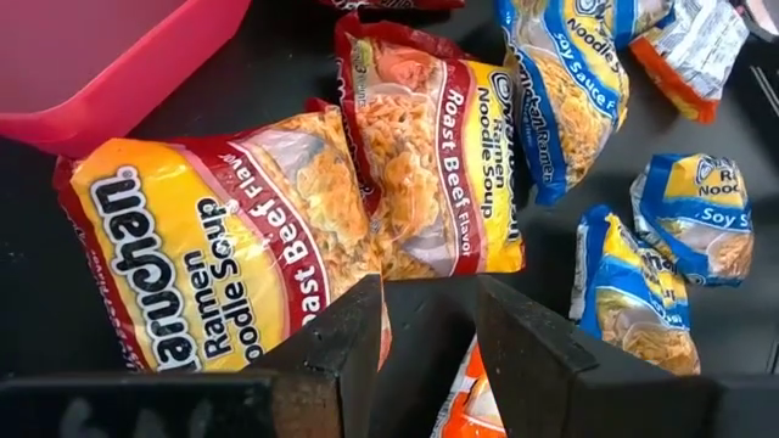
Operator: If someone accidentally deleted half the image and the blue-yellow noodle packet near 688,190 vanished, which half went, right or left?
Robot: Right
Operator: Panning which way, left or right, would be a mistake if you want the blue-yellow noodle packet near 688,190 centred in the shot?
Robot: Left
